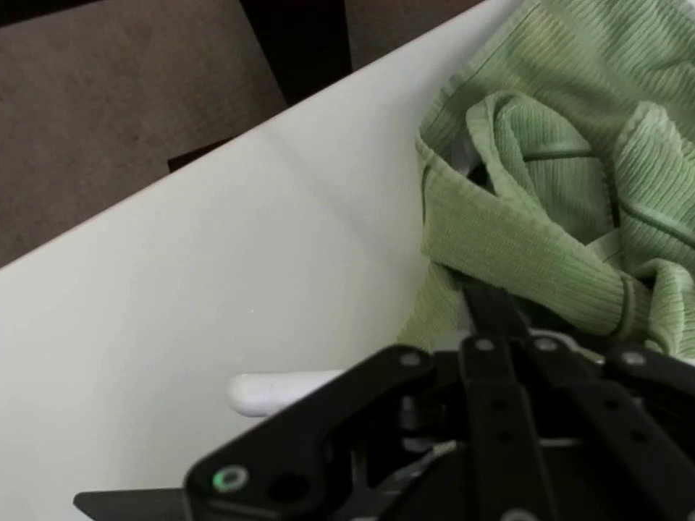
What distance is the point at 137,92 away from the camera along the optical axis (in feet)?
3.898

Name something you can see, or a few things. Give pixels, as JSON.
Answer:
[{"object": "handle", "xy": [286, 391]}]

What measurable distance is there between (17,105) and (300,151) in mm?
1142

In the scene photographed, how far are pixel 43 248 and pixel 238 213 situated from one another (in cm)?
12.3

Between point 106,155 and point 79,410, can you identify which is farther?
point 106,155

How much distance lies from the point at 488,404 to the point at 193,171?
289 millimetres

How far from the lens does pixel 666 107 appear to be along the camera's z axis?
31.7cm

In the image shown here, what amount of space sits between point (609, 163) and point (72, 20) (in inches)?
50.23

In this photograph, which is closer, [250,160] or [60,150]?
[250,160]

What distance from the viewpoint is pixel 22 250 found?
1.183m

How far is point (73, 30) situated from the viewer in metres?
1.216

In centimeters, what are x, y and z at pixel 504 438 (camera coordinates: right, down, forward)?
(2.6, 3.0, 8.6)

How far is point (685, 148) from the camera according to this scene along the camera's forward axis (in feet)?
0.970

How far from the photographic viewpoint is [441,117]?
31.6cm

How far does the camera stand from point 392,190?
333 mm

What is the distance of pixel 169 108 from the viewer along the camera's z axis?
1.178 m

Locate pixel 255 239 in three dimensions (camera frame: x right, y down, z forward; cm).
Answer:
(-5.7, -1.3, 33.6)

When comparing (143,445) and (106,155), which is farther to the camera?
(106,155)
